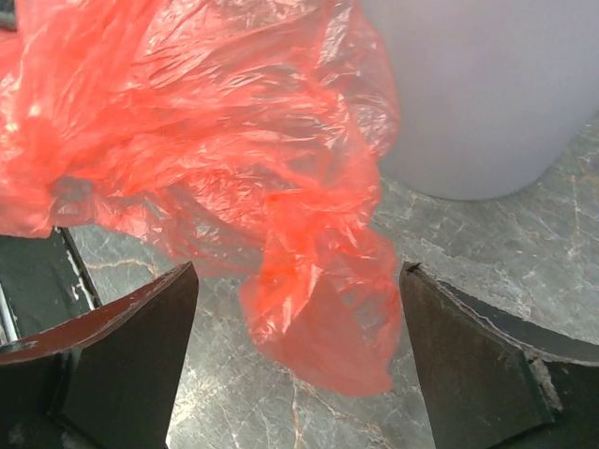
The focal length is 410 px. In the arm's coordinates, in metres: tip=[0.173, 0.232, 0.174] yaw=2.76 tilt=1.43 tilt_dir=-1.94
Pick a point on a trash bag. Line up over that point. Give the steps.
Trash bag: at (180, 122)
Where the gripper would land: (320, 369)
Offset right in the image ~ -0.041 m
Offset up in the image ~ 0.047 m
Image right, in the arm's axes = (cos(yaw), sin(yaw)) = (cos(2.76), sin(2.76)) = (-0.928, 0.372)
Image up, in the arm's axes = (-sin(yaw), cos(yaw)) = (-0.372, -0.928)
Move = offset right * image right + offset up * image up = -0.041 * (-0.928, 0.372) + 0.047 * (-0.372, -0.928) = (0.021, -0.059) m
Target = tip + move = (0.173, 0.232) + (0.021, -0.059) = (0.194, 0.173) m
Distance to move = sqrt(0.021**2 + (-0.059)**2) = 0.063 m
Lined up before moving (within 0.02 m)? 0.063 >= 0.02, so no
